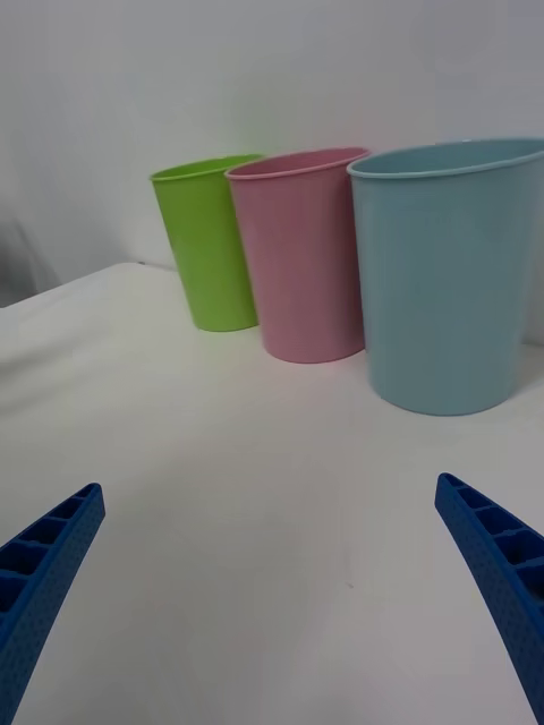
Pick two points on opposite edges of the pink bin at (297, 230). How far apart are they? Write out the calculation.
Physical size ≈ 26.6 cm
Edge pixels: (295, 153), (330, 360)
Size in pixels = √((330 - 295)² + (360 - 153)²) = 210 px
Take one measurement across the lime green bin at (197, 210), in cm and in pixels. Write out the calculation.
Physical size ≈ 26.5 cm
Edge pixels: (205, 159), (221, 331)
Size in pixels = √((221 - 205)² + (331 - 159)²) = 173 px
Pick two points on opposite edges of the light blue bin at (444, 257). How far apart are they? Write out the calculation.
Physical size ≈ 26.2 cm
Edge pixels: (444, 144), (472, 412)
Size in pixels = √((472 - 444)² + (412 - 144)²) = 269 px
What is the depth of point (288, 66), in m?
0.559
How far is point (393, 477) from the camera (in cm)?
37.0
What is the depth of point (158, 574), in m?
0.326
